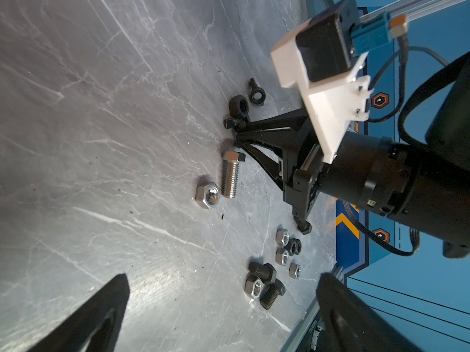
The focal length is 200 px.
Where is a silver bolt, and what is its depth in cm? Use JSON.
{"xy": [232, 157], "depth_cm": 21.9}
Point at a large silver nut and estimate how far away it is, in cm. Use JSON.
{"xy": [208, 189], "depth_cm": 20.1}
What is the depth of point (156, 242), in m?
0.172
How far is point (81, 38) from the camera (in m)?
0.131
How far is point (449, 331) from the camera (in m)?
0.530
